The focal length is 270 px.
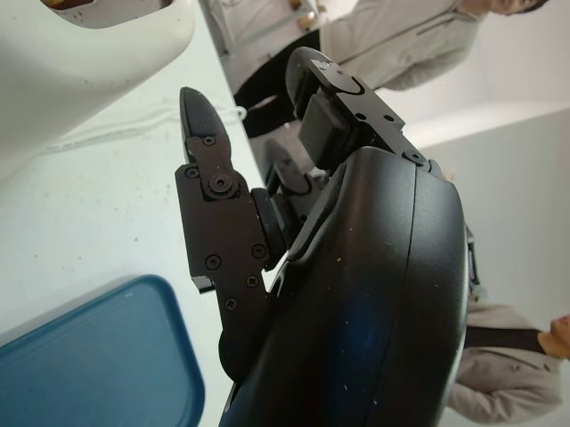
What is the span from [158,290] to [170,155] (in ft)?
0.53

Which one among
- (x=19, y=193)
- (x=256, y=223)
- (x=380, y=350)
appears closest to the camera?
(x=380, y=350)

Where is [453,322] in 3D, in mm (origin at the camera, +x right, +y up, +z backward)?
(40, -26, -60)

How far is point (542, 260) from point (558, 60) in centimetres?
185.0

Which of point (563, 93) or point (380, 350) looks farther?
point (563, 93)

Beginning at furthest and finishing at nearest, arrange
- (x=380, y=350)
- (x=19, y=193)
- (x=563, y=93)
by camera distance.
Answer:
(x=563, y=93) > (x=19, y=193) > (x=380, y=350)

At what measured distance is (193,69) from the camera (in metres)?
0.41

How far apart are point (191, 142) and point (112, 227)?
0.656 feet

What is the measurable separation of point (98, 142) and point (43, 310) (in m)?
0.15

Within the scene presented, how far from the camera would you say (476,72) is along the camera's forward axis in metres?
2.60

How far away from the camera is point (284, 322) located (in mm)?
62

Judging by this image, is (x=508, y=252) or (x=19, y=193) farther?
(x=508, y=252)

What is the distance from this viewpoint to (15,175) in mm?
187

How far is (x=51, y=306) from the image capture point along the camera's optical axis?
0.626 ft

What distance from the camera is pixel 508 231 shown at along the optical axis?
2739 mm

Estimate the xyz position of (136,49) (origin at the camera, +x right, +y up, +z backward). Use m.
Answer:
(-0.052, 0.060, -0.099)

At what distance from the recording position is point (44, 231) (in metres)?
0.20

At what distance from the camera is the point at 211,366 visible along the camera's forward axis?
0.32 m

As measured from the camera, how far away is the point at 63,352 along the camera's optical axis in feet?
0.63

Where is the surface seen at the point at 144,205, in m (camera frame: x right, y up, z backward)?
(-0.138, 0.004, -0.281)

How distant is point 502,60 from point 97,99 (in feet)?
11.42

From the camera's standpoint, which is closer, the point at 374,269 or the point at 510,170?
the point at 374,269

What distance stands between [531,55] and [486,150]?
877 mm
